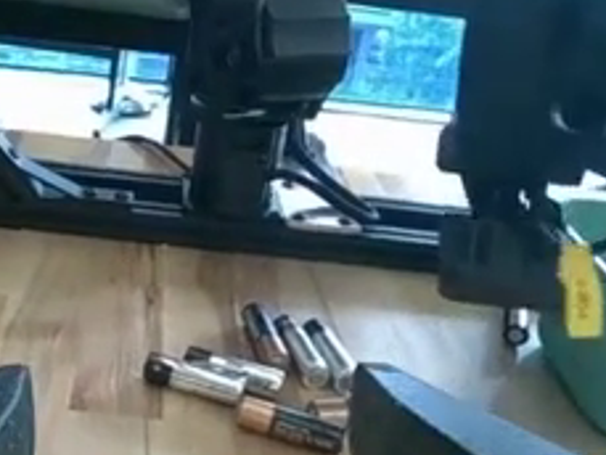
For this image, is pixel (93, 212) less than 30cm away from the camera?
no
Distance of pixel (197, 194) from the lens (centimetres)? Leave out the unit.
56.2
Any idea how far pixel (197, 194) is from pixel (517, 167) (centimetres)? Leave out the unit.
21.9
